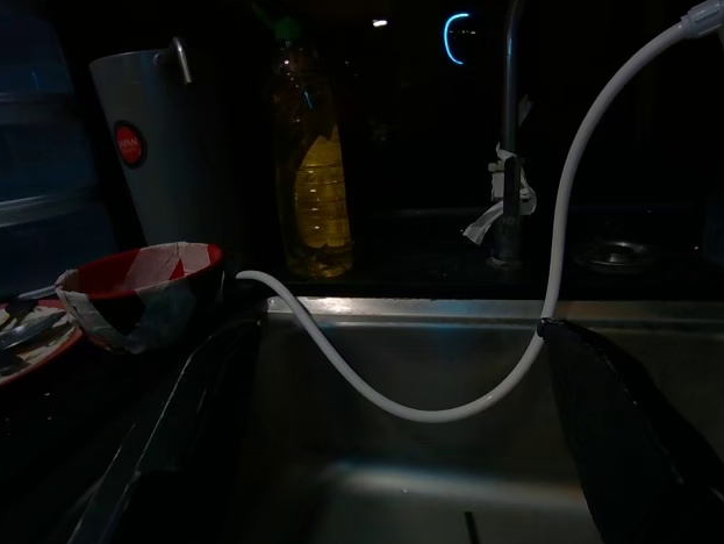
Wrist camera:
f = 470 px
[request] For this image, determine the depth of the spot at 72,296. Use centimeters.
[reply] I'd say 33.8 cm.
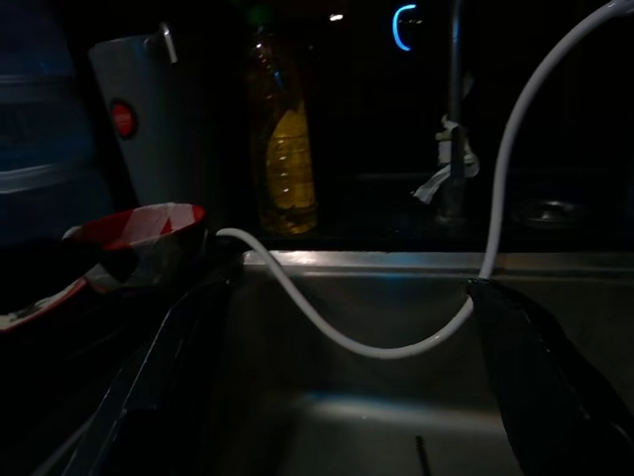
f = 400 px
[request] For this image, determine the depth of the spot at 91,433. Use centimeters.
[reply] I'd say 6.2 cm.
